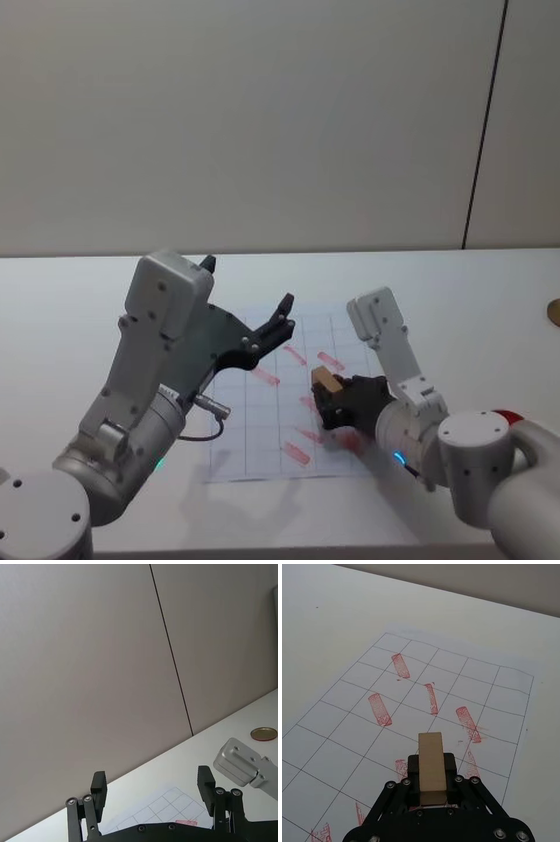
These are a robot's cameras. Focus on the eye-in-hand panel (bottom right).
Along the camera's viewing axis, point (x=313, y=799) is 17.7 centimetres out.
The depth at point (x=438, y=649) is 26.2 centimetres.
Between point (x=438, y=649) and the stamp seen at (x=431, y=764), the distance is 14.9 centimetres.
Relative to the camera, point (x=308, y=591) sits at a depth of 34.8 centimetres.
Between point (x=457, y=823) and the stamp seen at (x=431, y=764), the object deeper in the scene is the stamp seen at (x=431, y=764).
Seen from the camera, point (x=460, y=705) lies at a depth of 21.8 centimetres.
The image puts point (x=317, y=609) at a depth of 32.1 centimetres.
